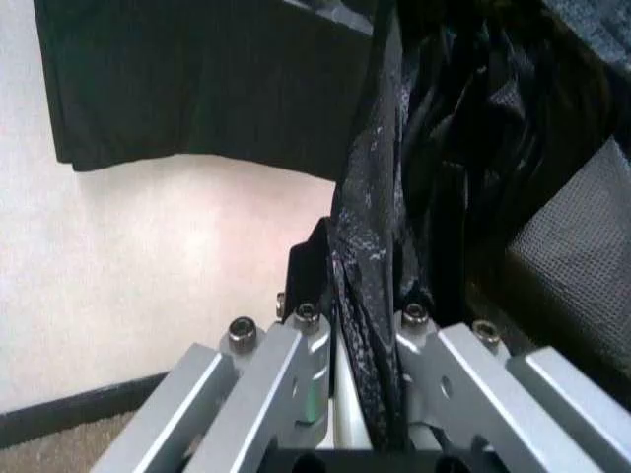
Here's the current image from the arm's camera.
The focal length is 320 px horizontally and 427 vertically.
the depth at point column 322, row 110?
30.9cm
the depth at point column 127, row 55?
21.8cm
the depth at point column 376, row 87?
11.9cm
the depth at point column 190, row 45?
24.2cm
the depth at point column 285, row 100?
29.5cm
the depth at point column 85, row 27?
19.6cm
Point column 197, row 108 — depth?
27.5cm
